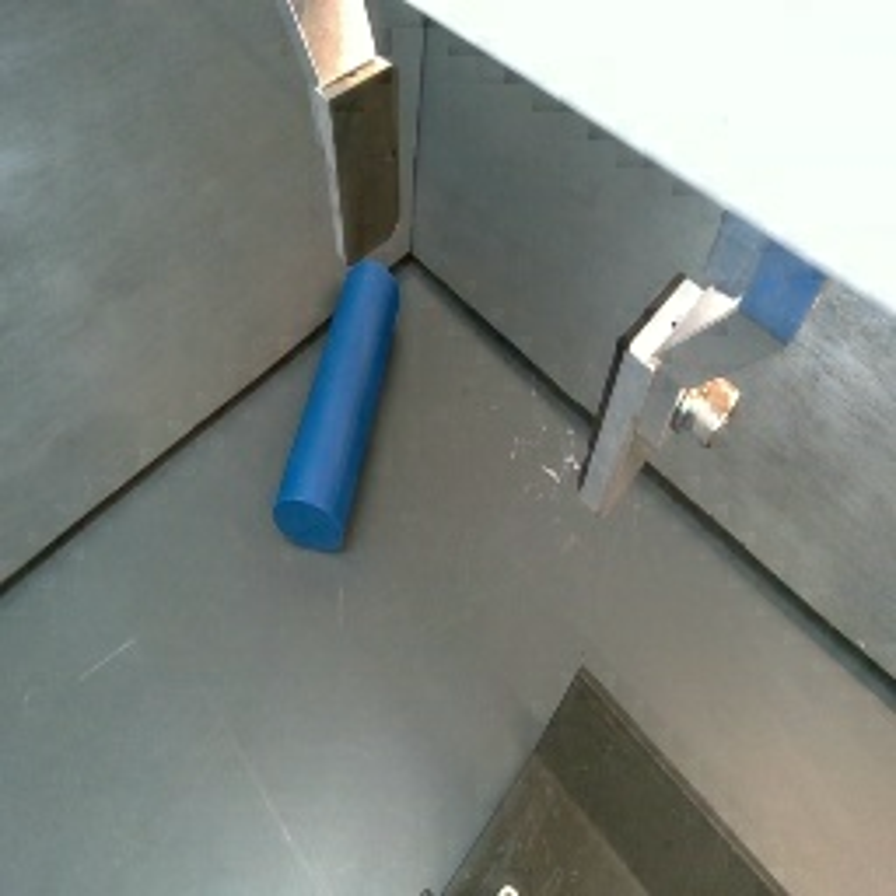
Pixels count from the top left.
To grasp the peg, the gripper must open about 0.042 m.
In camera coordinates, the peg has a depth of 0.320 m.
